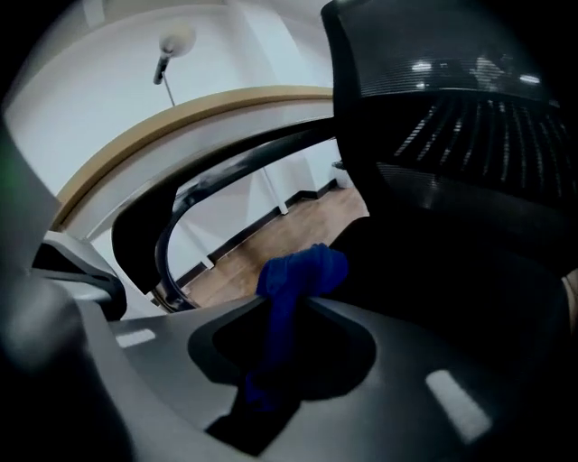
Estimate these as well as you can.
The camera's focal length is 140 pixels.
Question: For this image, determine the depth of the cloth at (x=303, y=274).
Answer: 11.0 centimetres

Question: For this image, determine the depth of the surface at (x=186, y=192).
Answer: 10.7 centimetres

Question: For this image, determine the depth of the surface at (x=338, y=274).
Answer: 13.1 centimetres

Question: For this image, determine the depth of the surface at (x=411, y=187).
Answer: 16.1 centimetres

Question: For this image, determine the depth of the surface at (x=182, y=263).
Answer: 100.2 centimetres

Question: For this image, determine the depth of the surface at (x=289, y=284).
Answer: 9.9 centimetres

